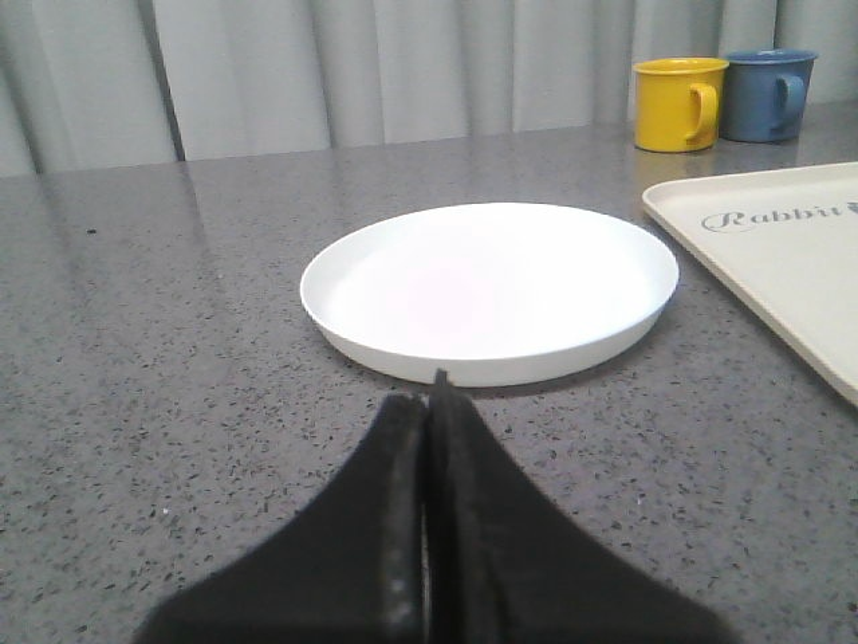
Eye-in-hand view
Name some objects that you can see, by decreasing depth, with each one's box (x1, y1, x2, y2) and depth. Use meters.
- blue mug: [720, 48, 818, 142]; 0.558 m
- yellow mug: [634, 58, 729, 152]; 0.551 m
- beige tray: [642, 162, 858, 405]; 0.370 m
- white oval bowl: [300, 203, 678, 386]; 0.351 m

